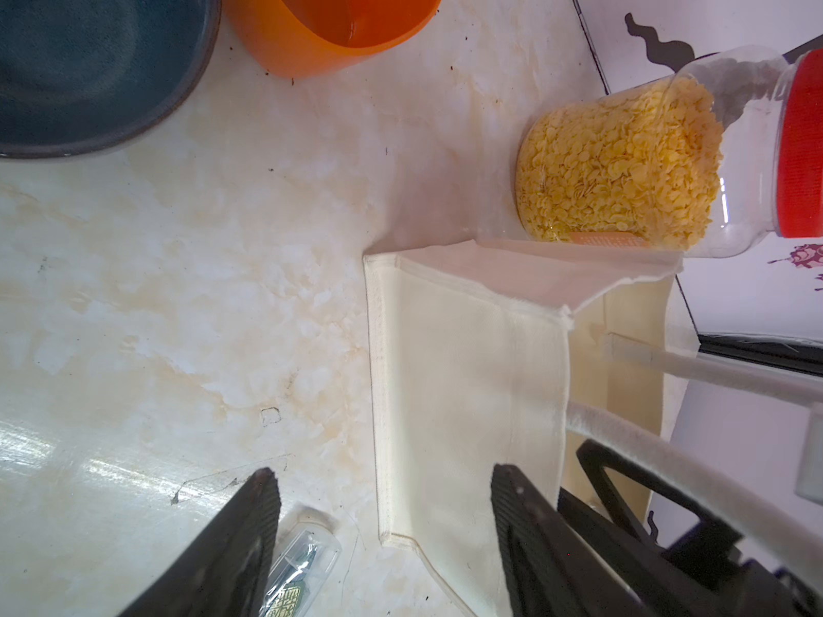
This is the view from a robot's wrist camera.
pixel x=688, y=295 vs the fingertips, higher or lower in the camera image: Higher
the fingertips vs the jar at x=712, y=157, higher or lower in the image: Lower
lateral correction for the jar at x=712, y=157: Right
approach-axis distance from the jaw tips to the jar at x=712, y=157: 0.19 metres
